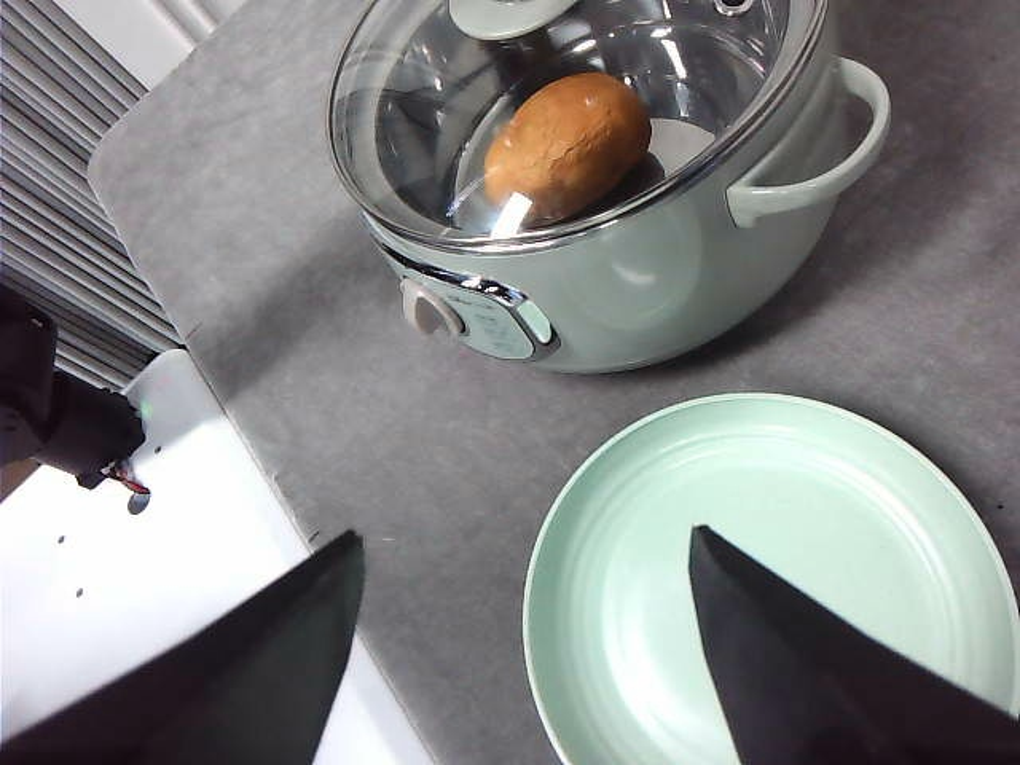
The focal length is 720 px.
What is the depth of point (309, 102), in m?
0.631
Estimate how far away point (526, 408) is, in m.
0.419
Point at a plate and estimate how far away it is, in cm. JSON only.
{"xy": [813, 502], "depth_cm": 33.2}
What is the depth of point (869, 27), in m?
0.441
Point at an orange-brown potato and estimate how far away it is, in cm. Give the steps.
Position in the image: (566, 145)
Edges: (521, 192), (627, 86)
Size in pixels = sqrt((627 - 521)^2 + (192 - 86)^2) = 150 px
Physical size: about 7.5 cm
Distance = focal length * physical size / size in pixels = 720 * 7.5 / 150 = 36.0 cm
